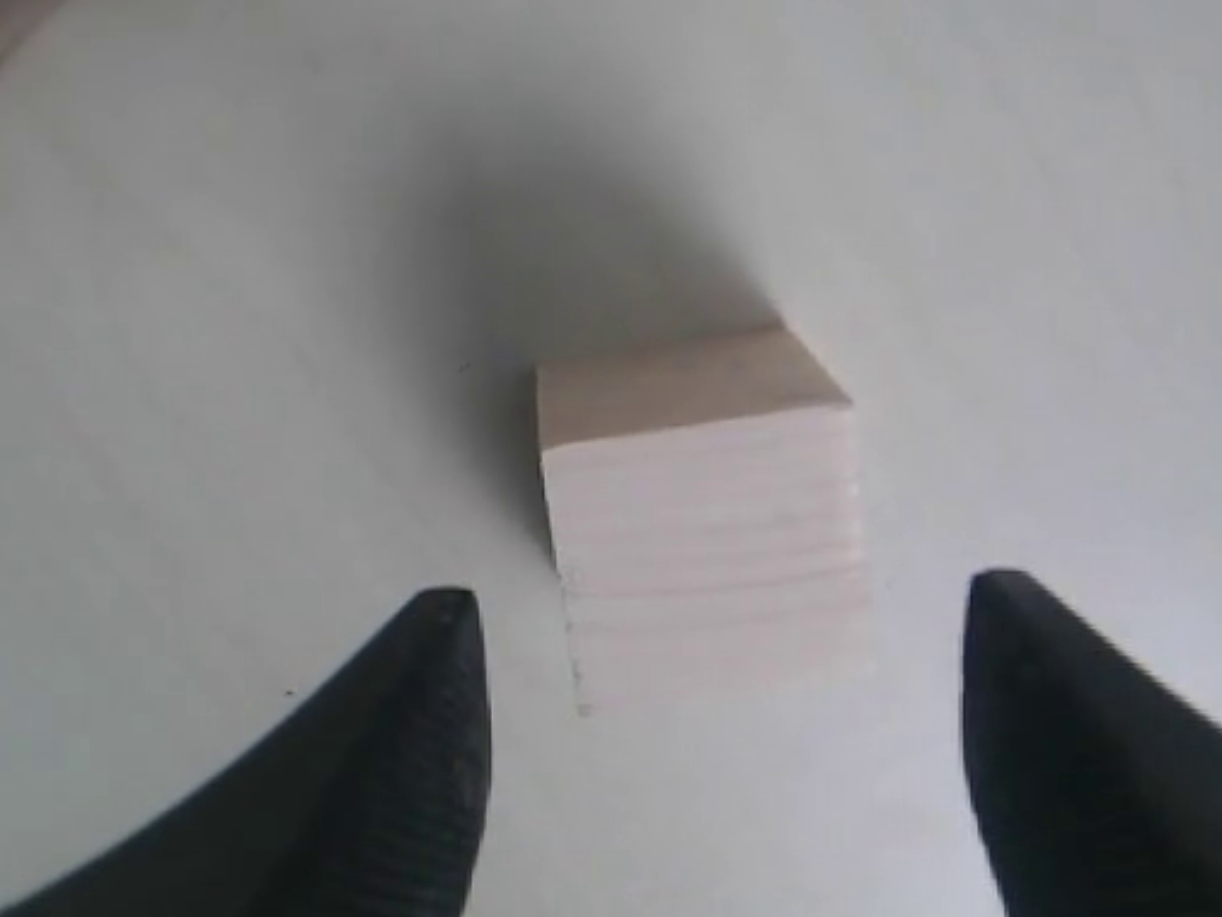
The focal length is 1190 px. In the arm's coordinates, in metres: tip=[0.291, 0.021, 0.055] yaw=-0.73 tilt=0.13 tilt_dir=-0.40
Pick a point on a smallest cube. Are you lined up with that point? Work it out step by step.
Smallest cube: at (695, 458)
Where the gripper would land: (685, 535)
Error right in the picture ≈ 0.001 m
Error up in the picture ≈ 0.011 m
Picture right, in the arm's axes = (cos(yaw), sin(yaw)) = (cos(-0.73), sin(-0.73)) = (0.745, -0.667)
Picture up, in the arm's axes = (-sin(yaw), cos(yaw)) = (0.667, 0.745)
Move = error right * picture right + error up * picture up = 0.001 * (0.745, -0.667) + 0.011 * (0.667, 0.745) = (0.008, 0.008) m
Target = tip + move = (0.291, 0.021) + (0.008, 0.008) = (0.299, 0.029) m
Distance to move = sqrt(0.008^2 + 0.008^2) = 0.011 m
Lined up (within 0.02 m)? 0.011 < 0.02, so yes
